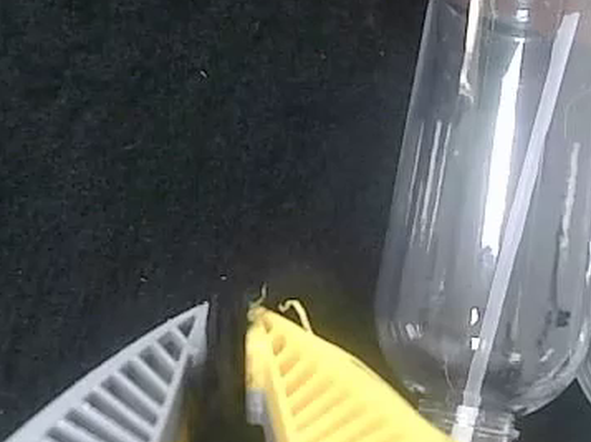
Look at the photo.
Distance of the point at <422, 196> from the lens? Depth: 15.1 centimeters.
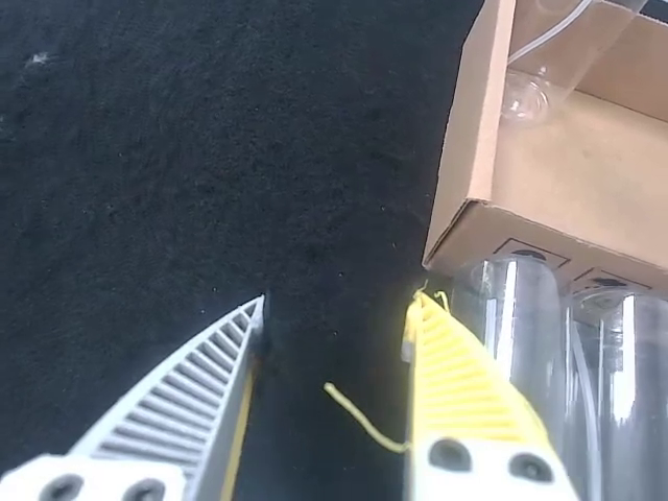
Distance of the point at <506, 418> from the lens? Depth: 8.9 centimeters.
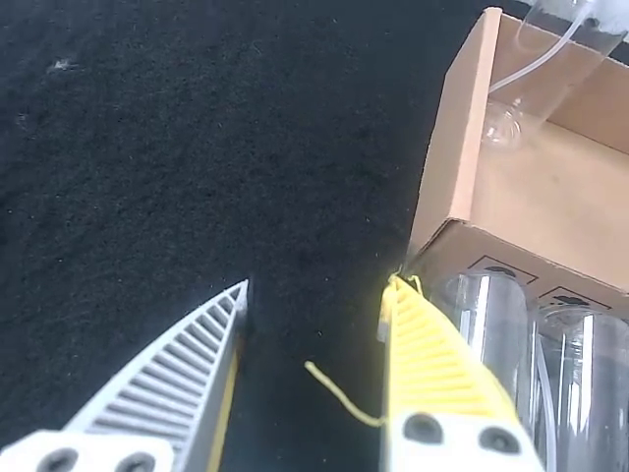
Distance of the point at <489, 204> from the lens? Depth: 24.5 centimeters.
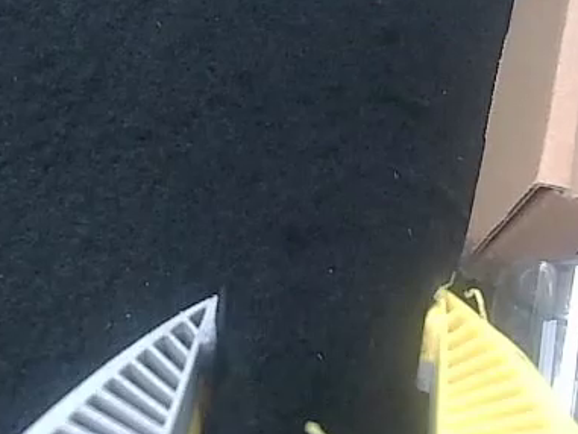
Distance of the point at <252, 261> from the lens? Depth: 19.4 centimeters.
